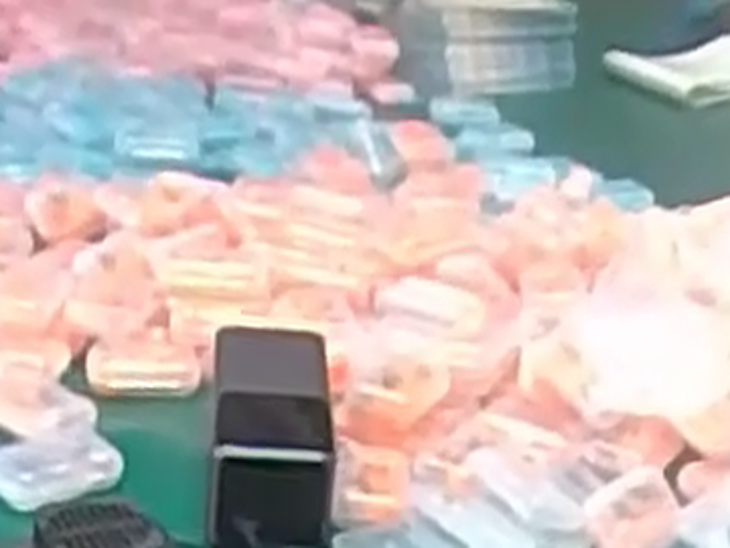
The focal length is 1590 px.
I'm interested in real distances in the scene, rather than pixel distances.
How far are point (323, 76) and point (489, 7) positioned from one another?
150mm

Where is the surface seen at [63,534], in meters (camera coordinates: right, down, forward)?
(-0.111, 0.096, 0.590)

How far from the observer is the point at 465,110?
1.272 metres

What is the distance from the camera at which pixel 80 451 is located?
72.2 cm

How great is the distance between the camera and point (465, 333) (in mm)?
847

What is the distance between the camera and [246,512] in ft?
2.220

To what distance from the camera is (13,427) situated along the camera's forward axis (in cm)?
75.1

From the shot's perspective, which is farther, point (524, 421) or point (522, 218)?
point (522, 218)

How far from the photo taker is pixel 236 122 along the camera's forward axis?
1.146 meters

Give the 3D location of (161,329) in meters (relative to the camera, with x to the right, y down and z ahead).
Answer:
(-0.105, 0.029, 0.825)

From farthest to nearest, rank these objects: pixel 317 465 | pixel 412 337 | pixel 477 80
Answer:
pixel 477 80, pixel 412 337, pixel 317 465

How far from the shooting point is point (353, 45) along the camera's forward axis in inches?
49.55

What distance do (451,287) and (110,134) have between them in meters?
0.332

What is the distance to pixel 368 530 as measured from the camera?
68.4 cm

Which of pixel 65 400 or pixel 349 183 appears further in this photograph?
pixel 349 183

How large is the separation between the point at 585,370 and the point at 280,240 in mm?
231

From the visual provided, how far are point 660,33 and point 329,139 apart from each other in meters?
0.425

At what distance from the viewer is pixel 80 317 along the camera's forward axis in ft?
2.715

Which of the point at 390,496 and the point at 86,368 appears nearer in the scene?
the point at 390,496

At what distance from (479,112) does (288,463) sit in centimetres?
61.6

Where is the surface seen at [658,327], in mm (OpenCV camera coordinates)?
(152, 28, 819)

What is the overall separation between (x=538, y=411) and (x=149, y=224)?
11.66 inches

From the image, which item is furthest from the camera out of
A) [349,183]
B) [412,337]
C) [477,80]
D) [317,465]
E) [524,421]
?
[477,80]
